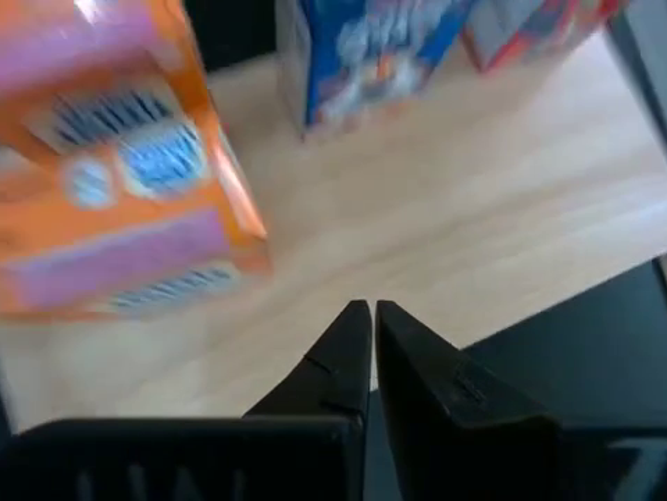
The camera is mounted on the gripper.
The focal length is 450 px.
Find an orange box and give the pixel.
106,167

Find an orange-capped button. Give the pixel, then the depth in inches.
no orange-capped button in this image

